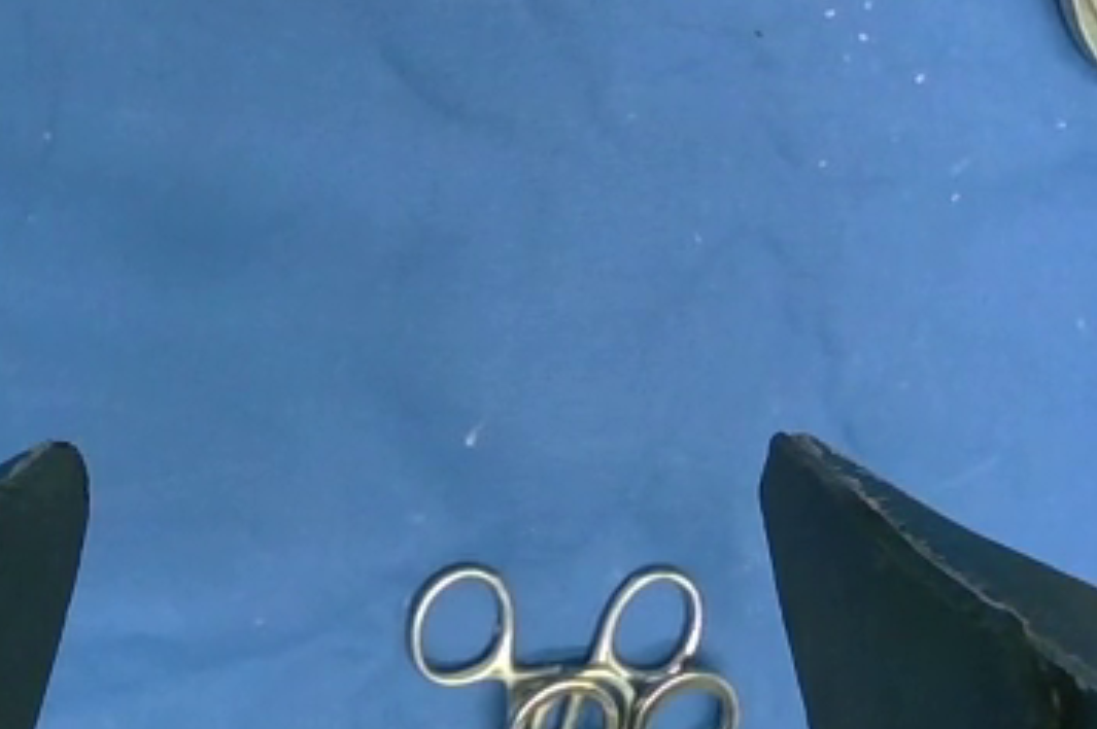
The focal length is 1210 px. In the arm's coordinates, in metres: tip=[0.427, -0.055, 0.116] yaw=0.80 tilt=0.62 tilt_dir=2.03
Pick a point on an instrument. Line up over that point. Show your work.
Instrument: pixel (601, 705)
Spot straight below the gripper: (331, 254)
Offset right in the picture ≈ 0.060 m
Offset up in the picture ≈ -0.113 m
Picture right, in the arm's axes = (cos(yaw), sin(yaw)) = (cos(0.80), sin(0.80)) = (0.697, 0.717)
Picture up, in the arm's axes = (-sin(yaw), cos(yaw)) = (-0.717, 0.697)
Move = offset right × picture right + offset up × picture up = 0.060 × (0.697, 0.717) + (-0.113) × (-0.717, 0.697) = (0.123, -0.036) m
New position = tip + move = (0.427, -0.055) + (0.123, -0.036) = (0.550, -0.091) m
Length of the move = √(0.123² + (-0.036)²) = 0.128 m
Already lined up (within 0.02 m)? 0.128 ≥ 0.02, so no
